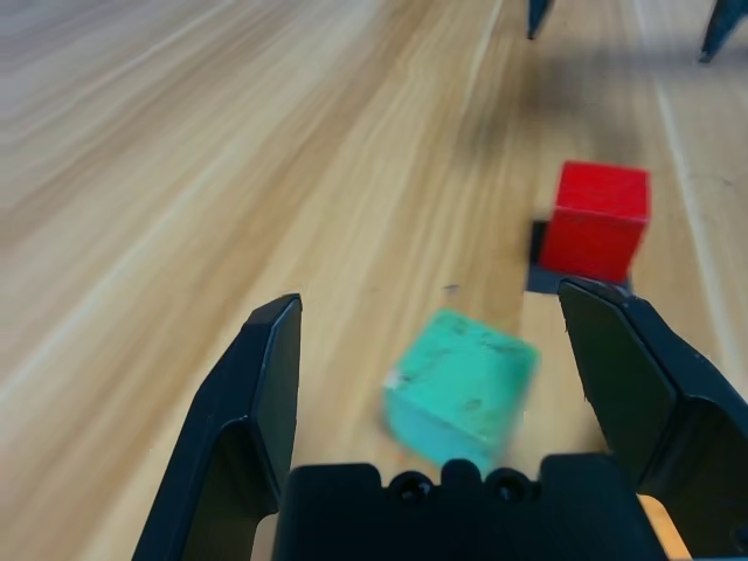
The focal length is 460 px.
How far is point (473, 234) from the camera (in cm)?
25.7
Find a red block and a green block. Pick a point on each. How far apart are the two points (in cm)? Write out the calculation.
Red block: at (601, 213), depth ≈ 20.2 cm
Green block: at (456, 390), depth ≈ 14.8 cm
Offset across the image ≈ 9.8 cm
Depth offset = 20.2 - 14.8 = 5.4 cm
Total distance = √(offset across the image² + depth offset²) = √(9.8² + 5.4²) = 11.2 cm
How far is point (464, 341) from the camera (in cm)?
16.0
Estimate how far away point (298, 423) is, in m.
0.187
